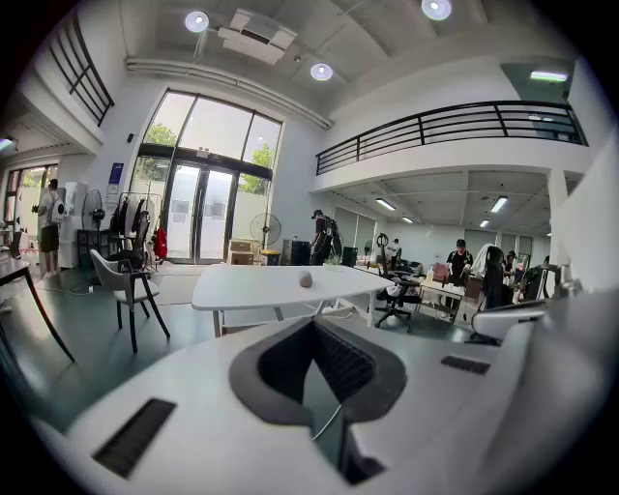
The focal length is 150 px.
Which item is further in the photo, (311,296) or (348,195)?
(348,195)

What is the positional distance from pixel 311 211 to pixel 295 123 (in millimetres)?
2884

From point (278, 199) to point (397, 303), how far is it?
11.794 feet

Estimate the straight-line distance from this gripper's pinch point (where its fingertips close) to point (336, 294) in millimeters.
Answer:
575

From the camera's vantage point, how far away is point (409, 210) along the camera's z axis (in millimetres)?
4714

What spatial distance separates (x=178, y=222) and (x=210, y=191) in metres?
1.038

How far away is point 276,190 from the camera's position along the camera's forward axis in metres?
3.762

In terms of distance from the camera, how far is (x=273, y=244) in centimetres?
389.7

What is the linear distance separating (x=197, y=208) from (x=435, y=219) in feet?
26.682

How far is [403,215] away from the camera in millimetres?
5595

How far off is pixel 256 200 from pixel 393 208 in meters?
4.204

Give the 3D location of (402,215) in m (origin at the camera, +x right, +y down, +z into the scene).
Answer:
(3.980, -1.371, 5.635)

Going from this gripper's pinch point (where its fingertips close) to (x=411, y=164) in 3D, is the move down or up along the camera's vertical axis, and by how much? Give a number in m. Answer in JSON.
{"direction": "up", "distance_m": 1.489}

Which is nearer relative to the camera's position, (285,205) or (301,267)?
(301,267)

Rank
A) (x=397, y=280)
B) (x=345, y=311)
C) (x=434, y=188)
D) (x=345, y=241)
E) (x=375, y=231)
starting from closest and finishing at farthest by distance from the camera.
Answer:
(x=345, y=311)
(x=397, y=280)
(x=434, y=188)
(x=345, y=241)
(x=375, y=231)

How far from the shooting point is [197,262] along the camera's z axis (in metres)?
2.976

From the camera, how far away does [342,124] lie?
3.558 m

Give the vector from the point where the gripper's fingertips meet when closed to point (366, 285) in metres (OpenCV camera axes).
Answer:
(0.320, 0.179, 0.710)

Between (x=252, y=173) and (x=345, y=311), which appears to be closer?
(x=345, y=311)

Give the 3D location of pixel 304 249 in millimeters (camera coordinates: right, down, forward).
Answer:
(-163, 80, 3591)

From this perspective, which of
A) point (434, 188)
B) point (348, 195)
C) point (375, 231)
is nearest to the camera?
point (434, 188)

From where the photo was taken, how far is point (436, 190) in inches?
115.28

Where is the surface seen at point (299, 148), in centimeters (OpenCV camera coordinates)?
(-34.7, -299.3, 393.4)

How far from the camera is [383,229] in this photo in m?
6.820

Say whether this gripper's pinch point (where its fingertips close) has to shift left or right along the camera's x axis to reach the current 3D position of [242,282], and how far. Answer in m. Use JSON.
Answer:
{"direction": "left", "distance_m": 0.331}

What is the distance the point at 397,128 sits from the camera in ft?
7.454

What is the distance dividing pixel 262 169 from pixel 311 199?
1718 millimetres
